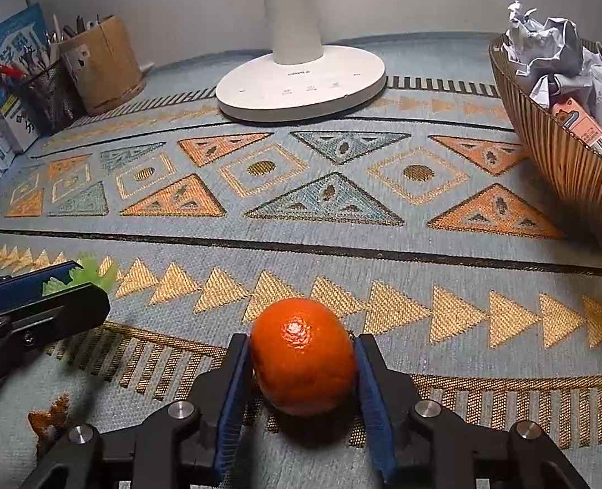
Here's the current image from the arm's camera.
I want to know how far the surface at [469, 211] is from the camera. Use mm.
The surface at [469, 211] sits about 170 mm away.
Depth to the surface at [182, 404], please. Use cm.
Depth: 7.6 cm.
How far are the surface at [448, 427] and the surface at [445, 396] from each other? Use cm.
roughly 5.1 cm
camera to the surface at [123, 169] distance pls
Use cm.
I'd estimate 26.1 cm.
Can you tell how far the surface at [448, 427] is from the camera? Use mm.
The camera is 67 mm from the surface at [448, 427].
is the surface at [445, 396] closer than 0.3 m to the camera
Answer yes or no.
yes
